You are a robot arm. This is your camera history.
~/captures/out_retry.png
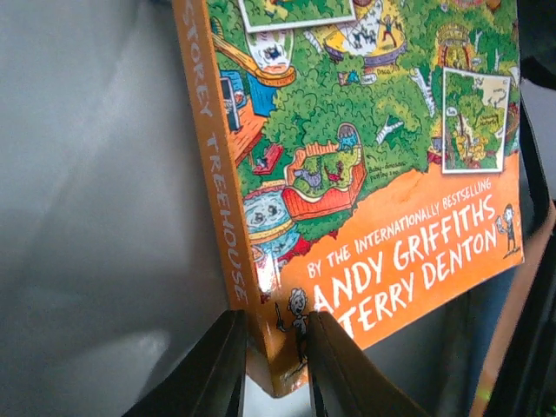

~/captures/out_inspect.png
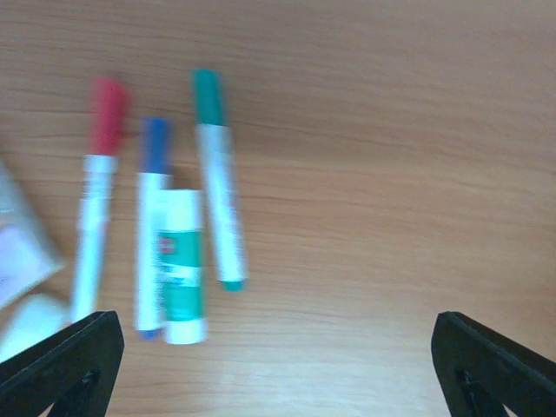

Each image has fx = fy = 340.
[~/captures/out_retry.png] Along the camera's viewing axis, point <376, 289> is 110mm out.
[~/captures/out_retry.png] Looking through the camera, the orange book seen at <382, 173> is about 113mm away.
